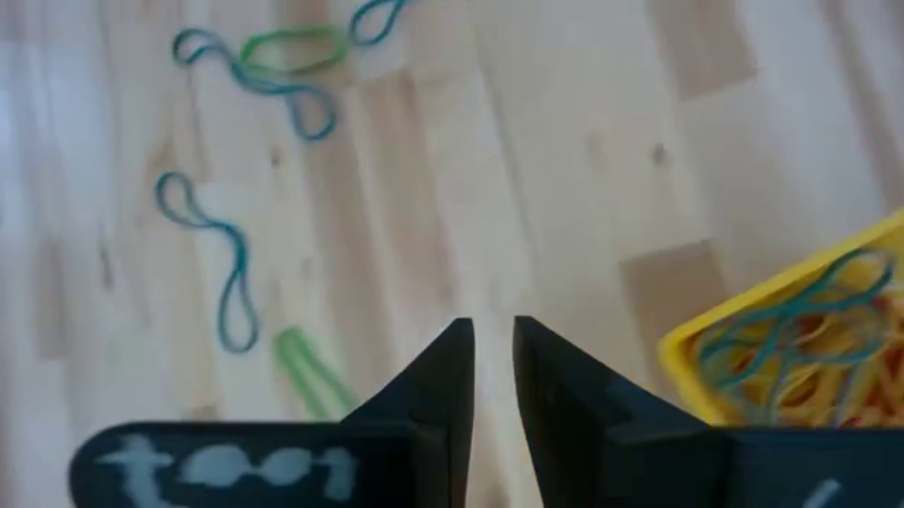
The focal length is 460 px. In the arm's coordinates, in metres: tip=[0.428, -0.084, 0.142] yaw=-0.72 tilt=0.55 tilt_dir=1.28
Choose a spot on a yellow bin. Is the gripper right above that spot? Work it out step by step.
Yellow bin: at (883, 237)
Where the gripper would land: (542, 332)
Offset right in the picture ≈ 0.156 m
Offset up in the picture ≈ 0.041 m
Picture right, in the arm's axes = (cos(yaw), sin(yaw)) = (cos(-0.72), sin(-0.72)) = (0.752, -0.659)
Picture up, in the arm's axes = (-sin(yaw), cos(yaw)) = (0.659, 0.752)
Move = offset right × picture right + offset up × picture up = 0.156 × (0.752, -0.659) + 0.041 × (0.659, 0.752) = (0.144, -0.072) m
New position = tip + move = (0.428, -0.084) + (0.144, -0.072) = (0.572, -0.156) m
Length of the move = √(0.144² + (-0.072)²) = 0.161 m
Lined up (within 0.02 m)? 0.161 ≥ 0.02, so no
